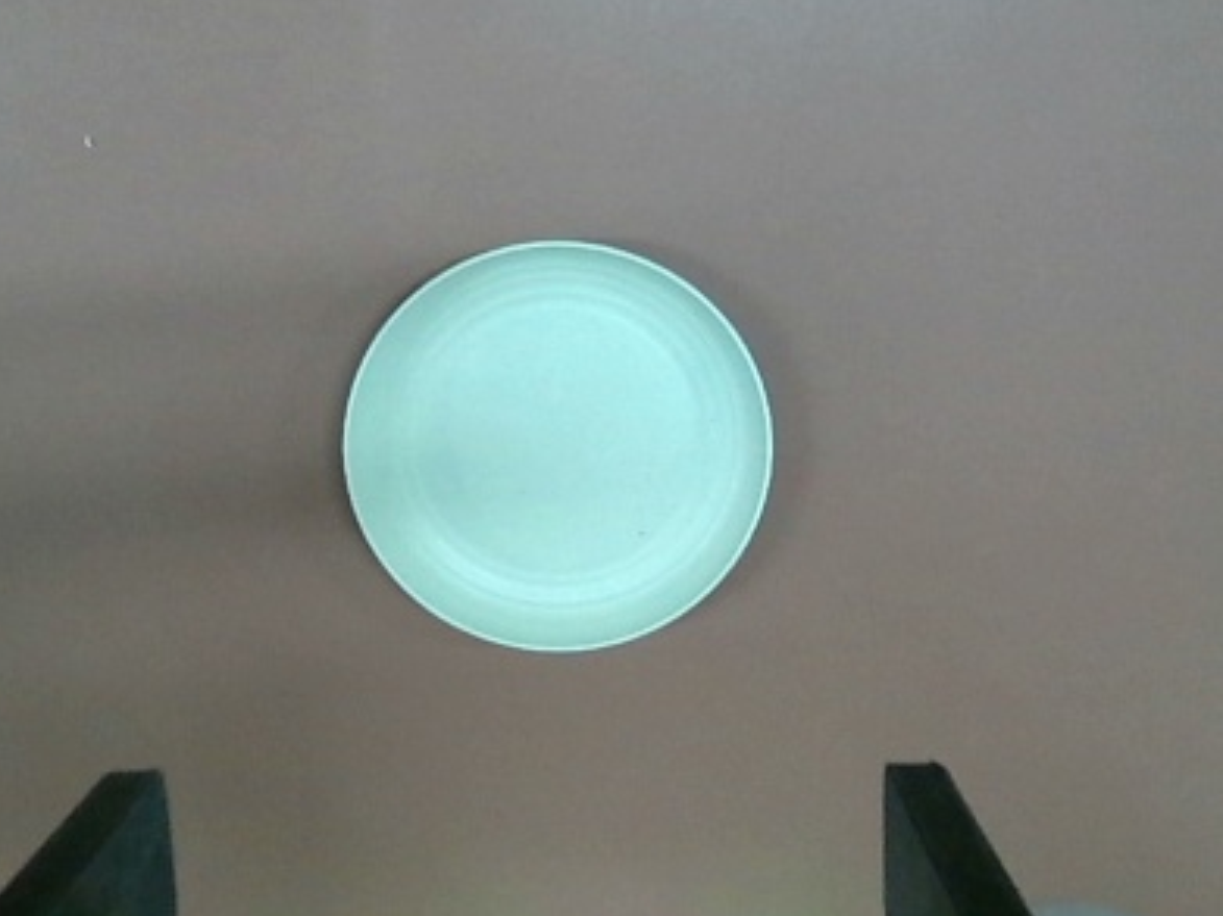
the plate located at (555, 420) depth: 0.652 m
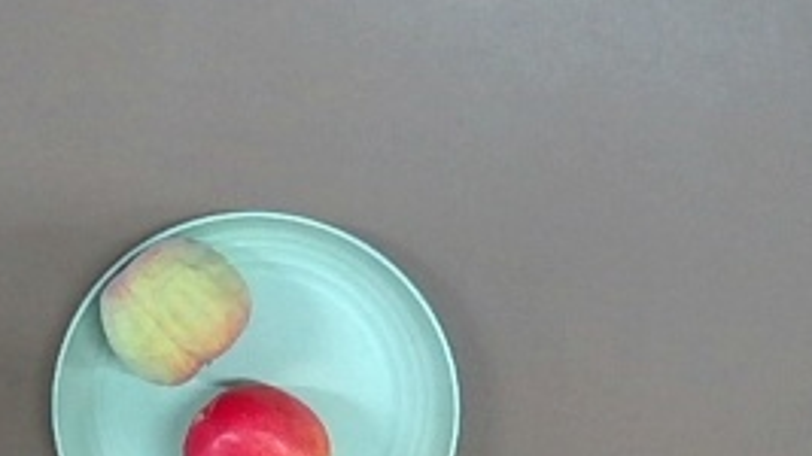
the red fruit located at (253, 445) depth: 0.605 m
